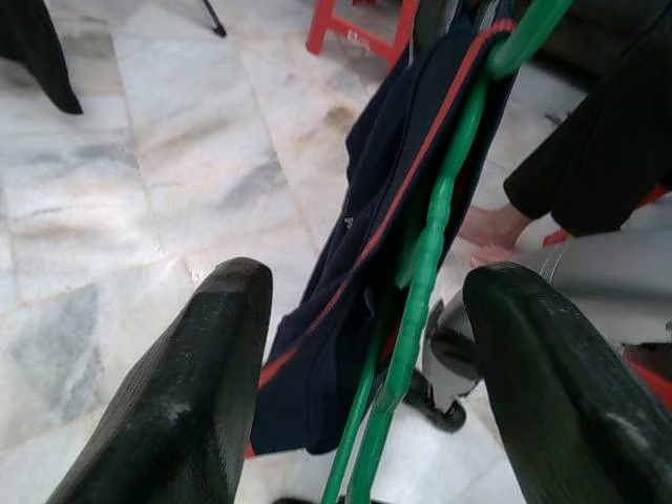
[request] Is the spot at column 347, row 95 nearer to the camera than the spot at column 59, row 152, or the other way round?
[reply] The spot at column 59, row 152.
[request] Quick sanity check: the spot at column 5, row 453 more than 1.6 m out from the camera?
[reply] No.
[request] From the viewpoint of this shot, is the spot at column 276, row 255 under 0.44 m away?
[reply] No.
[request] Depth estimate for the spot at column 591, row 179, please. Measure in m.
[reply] ~0.723 m.
